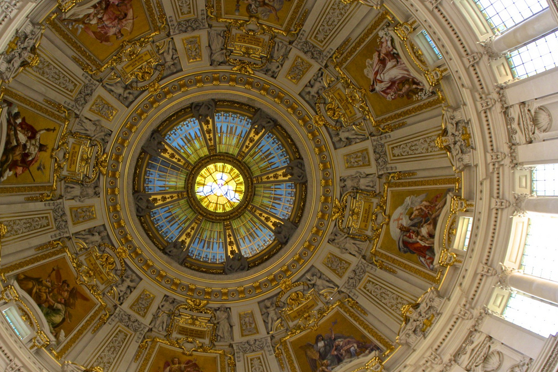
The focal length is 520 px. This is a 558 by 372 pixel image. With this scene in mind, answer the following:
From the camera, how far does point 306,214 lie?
34.7m

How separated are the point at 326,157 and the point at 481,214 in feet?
37.1

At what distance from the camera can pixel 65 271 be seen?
95.7 feet

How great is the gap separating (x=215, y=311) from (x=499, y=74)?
68.4ft

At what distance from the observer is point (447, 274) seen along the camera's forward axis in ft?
86.6

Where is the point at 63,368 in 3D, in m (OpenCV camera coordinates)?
(-10.51, 8.89, 24.23)

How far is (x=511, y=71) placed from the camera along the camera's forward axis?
22.3 meters

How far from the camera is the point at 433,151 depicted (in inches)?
1162

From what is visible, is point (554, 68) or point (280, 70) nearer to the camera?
point (554, 68)

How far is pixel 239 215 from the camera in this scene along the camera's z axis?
3587 cm

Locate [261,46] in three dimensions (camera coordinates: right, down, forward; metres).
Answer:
(-1.10, -8.28, 31.59)

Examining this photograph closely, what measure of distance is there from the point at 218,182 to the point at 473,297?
18.2m

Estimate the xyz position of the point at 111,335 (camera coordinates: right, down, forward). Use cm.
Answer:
(-979, 874, 2945)

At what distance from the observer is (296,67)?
3219 centimetres

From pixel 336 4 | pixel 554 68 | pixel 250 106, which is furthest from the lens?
pixel 250 106

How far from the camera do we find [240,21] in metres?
30.4

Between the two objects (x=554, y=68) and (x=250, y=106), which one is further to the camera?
(x=250, y=106)

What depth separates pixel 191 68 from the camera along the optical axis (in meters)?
32.4

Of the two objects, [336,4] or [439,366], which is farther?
[336,4]

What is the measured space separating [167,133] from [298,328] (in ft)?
49.1

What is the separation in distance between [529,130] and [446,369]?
1075cm

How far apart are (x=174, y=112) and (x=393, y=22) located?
1471 cm

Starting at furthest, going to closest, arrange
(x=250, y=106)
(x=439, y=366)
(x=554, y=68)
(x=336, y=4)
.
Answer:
(x=250, y=106) → (x=336, y=4) → (x=439, y=366) → (x=554, y=68)
